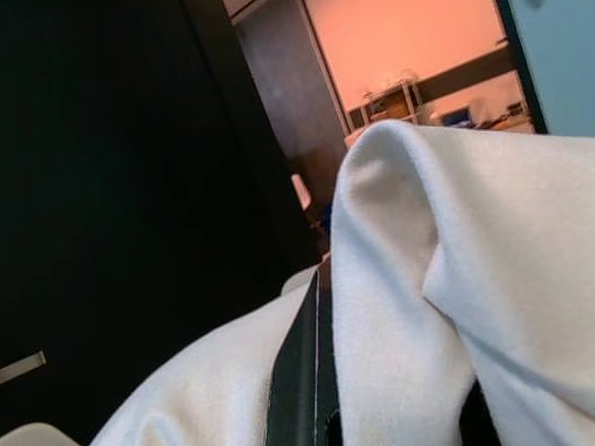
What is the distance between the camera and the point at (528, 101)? About 786 mm from the camera.
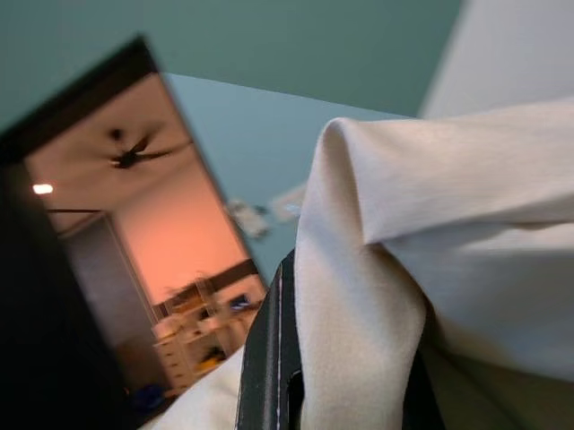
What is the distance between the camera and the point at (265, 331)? About 69 mm from the camera.
